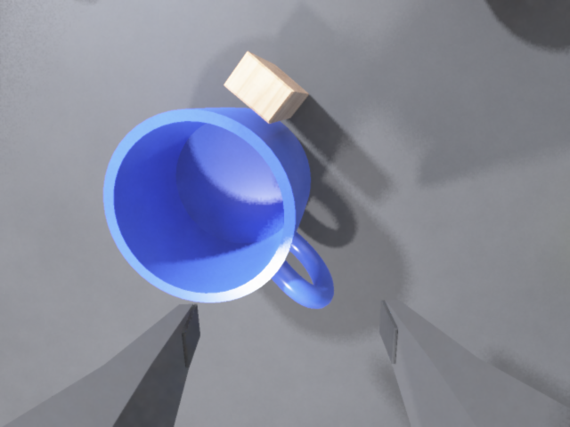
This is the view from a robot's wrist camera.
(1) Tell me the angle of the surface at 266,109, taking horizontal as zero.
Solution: 0 deg
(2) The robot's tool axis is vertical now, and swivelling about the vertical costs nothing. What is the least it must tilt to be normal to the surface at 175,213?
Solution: 89 deg
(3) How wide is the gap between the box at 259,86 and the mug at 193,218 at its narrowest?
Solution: 0.4cm
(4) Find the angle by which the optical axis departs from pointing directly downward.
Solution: 19 deg
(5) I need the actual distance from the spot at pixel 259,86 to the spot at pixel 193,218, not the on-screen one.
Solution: 9.8cm
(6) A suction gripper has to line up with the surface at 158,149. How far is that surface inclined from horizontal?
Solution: 90 deg
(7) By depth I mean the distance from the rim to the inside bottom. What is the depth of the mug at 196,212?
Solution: 5.9cm
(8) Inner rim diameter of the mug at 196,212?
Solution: 7.0cm
